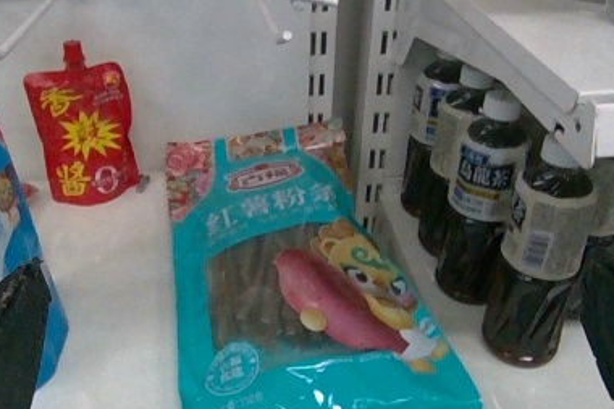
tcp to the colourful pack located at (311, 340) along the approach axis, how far 26 cm
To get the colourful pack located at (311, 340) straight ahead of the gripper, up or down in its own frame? down
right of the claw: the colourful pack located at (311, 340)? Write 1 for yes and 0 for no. 1
